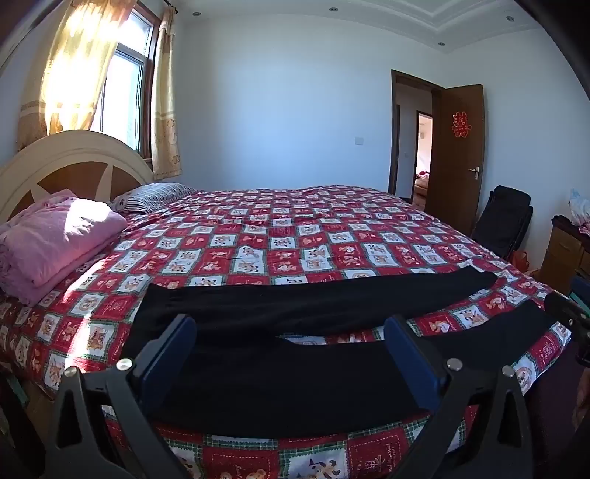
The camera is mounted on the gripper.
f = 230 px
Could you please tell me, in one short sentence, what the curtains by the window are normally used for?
They are normally used to block or soften light and give privacy.

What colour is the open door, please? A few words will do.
Dark brown

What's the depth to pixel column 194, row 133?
Looking through the camera, pixel column 194, row 133 is about 212.7cm away.

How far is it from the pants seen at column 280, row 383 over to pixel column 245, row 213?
Going straight from the pants seen at column 280, row 383 to pixel column 245, row 213 covers 82.1cm.

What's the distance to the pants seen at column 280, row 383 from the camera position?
From the look of it, the pants seen at column 280, row 383 are 26.6cm from the camera.

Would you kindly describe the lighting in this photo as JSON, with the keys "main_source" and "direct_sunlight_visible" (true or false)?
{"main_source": "daylight from the window", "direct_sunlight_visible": true}

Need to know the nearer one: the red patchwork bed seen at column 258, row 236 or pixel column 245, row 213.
The red patchwork bed seen at column 258, row 236 and pixel column 245, row 213 differ in depth, and the closer of them is the red patchwork bed seen at column 258, row 236.

